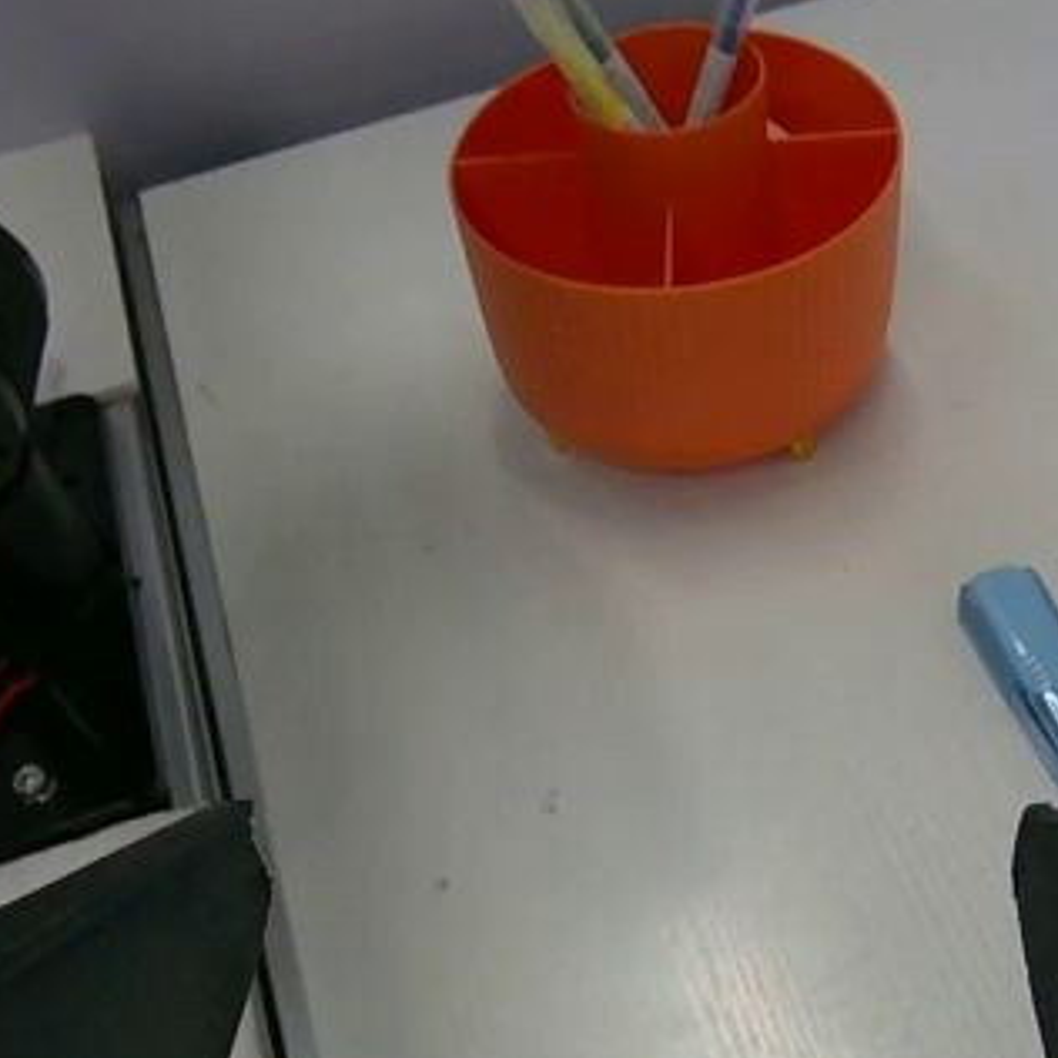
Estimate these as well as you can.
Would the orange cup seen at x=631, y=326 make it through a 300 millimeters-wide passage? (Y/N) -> Y
